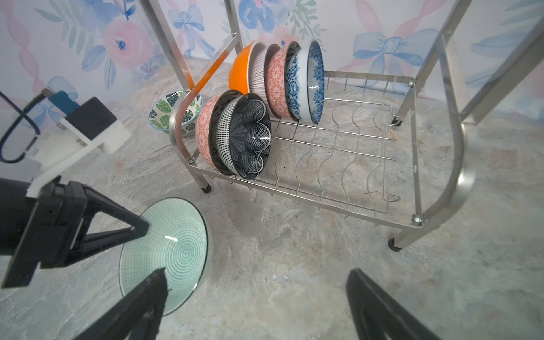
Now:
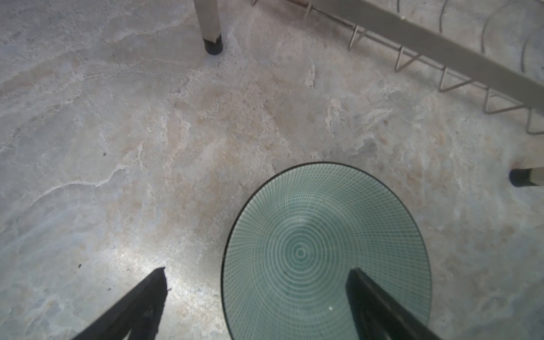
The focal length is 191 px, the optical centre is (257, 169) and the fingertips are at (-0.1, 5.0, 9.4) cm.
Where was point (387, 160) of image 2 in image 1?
[298, 239]
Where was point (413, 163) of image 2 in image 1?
[315, 240]
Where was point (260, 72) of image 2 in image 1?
[227, 198]
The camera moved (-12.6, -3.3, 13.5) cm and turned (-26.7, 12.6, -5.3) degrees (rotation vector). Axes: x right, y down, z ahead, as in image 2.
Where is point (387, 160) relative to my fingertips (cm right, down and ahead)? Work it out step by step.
Same point in image 1: (298, 239)
Lens distortion: small
Corrected for the turn = (298, 239) rotated by (26.7, -12.6, 5.3) degrees = (252, 148)
Shift in x = 252 - 387 = -135 px
Pixels from centre = 252 - 257 = -5 px
Depth = (focal length * move right - pixels from centre * move ahead) / shift = (191 * (-12.6) - (-5) * 13.5) / (-135) = (-2406.6 - (-67.5)) / (-135) = -2339.1 / (-135) = 17.3 cm
Right of the camera = (x - centre x) * depth / focal length = (387 - 257) * 17.3 / 191 = 11.8 cm
Down from the camera = (y - centre y) * depth / focal length = (160 - 169) * 17.3 / 191 = -0.8 cm
From the fingertips = (right, down, depth) - fingertips = (11.8, -0.8, 17.3) - (-0.1, 5.0, 9.4) = (11.9, -5.8, 7.9) cm
Between the fingers? no
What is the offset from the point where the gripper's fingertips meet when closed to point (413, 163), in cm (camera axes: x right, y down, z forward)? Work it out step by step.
Same point in image 1: (315, 240)
Lens distortion: small
Corrected for the turn = (315, 240) rotated by (26.7, -12.6, 5.3) degrees = (267, 149)
Shift in x = 267 - 413 = -146 px
Pixels from centre = 267 - 257 = 10 px
Depth = (focal length * move right - pixels from centre * move ahead) / shift = (191 * (-12.6) - 10 * 13.5) / (-146) = (-2406.6 - 135) / (-146) = -2541.6 / (-146) = 17.4 cm
Right of the camera = (x - centre x) * depth / focal length = (413 - 257) * 17.4 / 191 = 14.2 cm
Down from the camera = (y - centre y) * depth / focal length = (163 - 169) * 17.4 / 191 = -0.5 cm
From the fingertips = (right, down, depth) - fingertips = (14.2, -0.5, 17.4) - (-0.1, 5.0, 9.4) = (14.3, -5.5, 8.0) cm
Between the fingers? no
